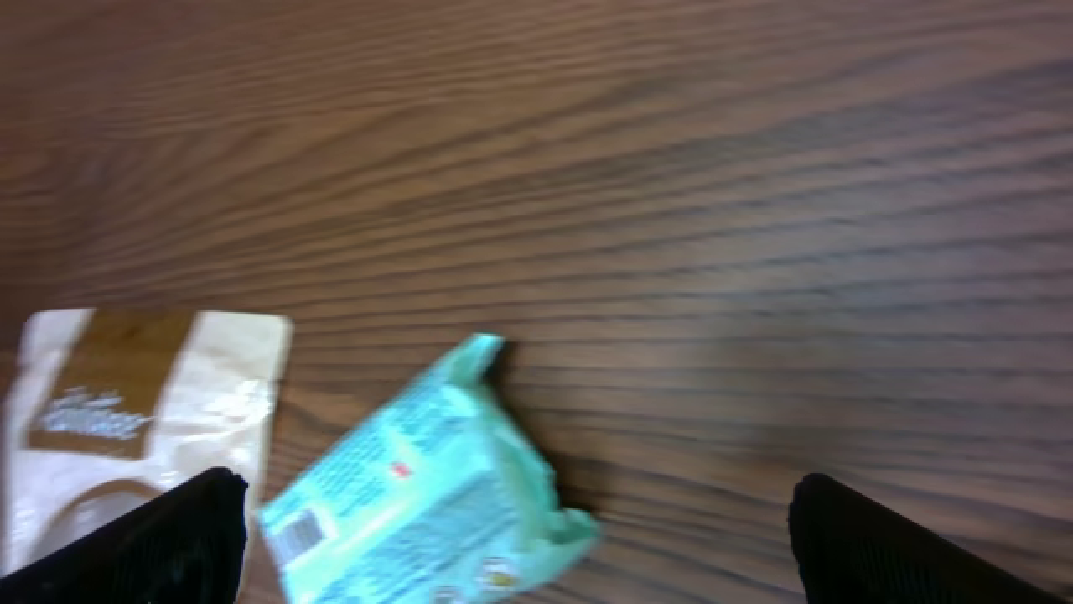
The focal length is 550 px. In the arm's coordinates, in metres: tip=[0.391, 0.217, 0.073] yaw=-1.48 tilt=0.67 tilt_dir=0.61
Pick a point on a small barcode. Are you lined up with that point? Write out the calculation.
Small barcode: at (299, 536)
Where the gripper would land, going straight down: (626, 445)
Error right in the image ~ -0.105 m
Error up in the image ~ -0.033 m
Image right, in the arm's axes = (cos(yaw), sin(yaw)) = (cos(-1.48), sin(-1.48)) = (0.091, -0.996)
Image up, in the arm's axes = (-sin(yaw), cos(yaw)) = (0.996, 0.091)
Move = error right * image right + error up * image up = -0.105 * (0.091, -0.996) + (-0.033) * (0.996, 0.091) = (-0.042, 0.102) m
New position = tip + move = (0.391, 0.217) + (-0.042, 0.102) = (0.349, 0.319) m
Distance to move = sqrt((-0.042)**2 + 0.102**2) = 0.110 m
Lined up (within 0.02 m)? 0.110 >= 0.02, so no
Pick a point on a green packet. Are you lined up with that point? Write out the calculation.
Green packet: at (419, 519)
Where the gripper would land, going straight down: (626, 445)
Error right in the image ~ -0.057 m
Error up in the image ~ -0.022 m
Image right, in the arm's axes = (cos(yaw), sin(yaw)) = (cos(-1.48), sin(-1.48)) = (0.091, -0.996)
Image up, in the arm's axes = (-sin(yaw), cos(yaw)) = (0.996, 0.091)
Move = error right * image right + error up * image up = -0.057 * (0.091, -0.996) + (-0.022) * (0.996, 0.091) = (-0.027, 0.055) m
New position = tip + move = (0.391, 0.217) + (-0.027, 0.055) = (0.364, 0.272) m
Distance to move = sqrt((-0.027)**2 + 0.055**2) = 0.061 m
Lined up (within 0.02 m)? 0.061 >= 0.02, so no
